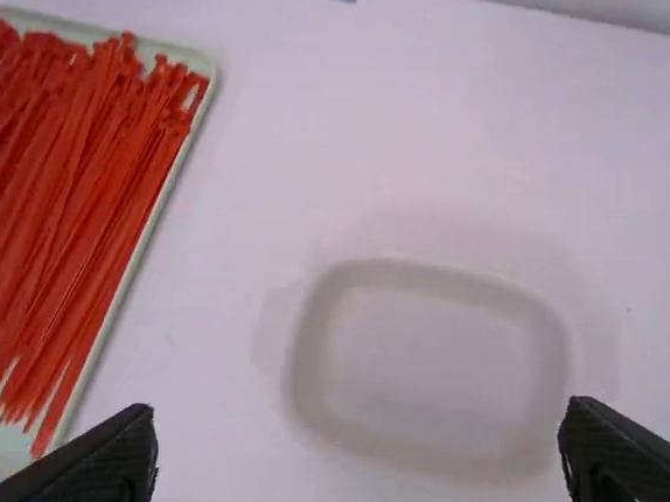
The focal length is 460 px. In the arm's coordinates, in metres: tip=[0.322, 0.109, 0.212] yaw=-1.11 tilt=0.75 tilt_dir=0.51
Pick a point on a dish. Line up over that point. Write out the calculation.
Dish: pixel (427, 365)
Spot straight below the gripper: (377, 407)
Gap right in the image ≈ 0.037 m
Gap up in the image ≈ 0.030 m
Image right, in the arm's axes = (cos(yaw), sin(yaw)) = (cos(-1.11), sin(-1.11)) = (0.445, -0.896)
Image up, in the arm's axes = (-sin(yaw), cos(yaw)) = (0.896, 0.445)
Move = gap right × image right + gap up × image up = 0.037 × (0.445, -0.896) + 0.030 × (0.896, 0.445) = (0.043, -0.020) m
Goal = tip + move = (0.322, 0.109) + (0.043, -0.020) = (0.365, 0.089) m
Length of the move = √(0.043² + (-0.020)²) = 0.047 m
Lined up to begin with (within 0.02 m)? 0.047 ≥ 0.02, so no
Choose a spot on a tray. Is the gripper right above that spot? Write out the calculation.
Tray: pixel (200, 64)
Spot straight below the gripper: (377, 407)
Gap right in the image ≈ -0.159 m
Gap up in the image ≈ 0.299 m
Image right, in the arm's axes = (cos(yaw), sin(yaw)) = (cos(-1.11), sin(-1.11)) = (0.445, -0.896)
Image up, in the arm's axes = (-sin(yaw), cos(yaw)) = (0.896, 0.445)
Move = gap right × image right + gap up × image up = -0.159 × (0.445, -0.896) + 0.299 × (0.896, 0.445) = (0.197, 0.276) m
Goal = tip + move = (0.322, 0.109) + (0.197, 0.276) = (0.519, 0.385) m
Length of the move = √(0.197² + 0.276²) = 0.339 m
Lined up (within 0.02 m)? 0.339 ≥ 0.02, so no
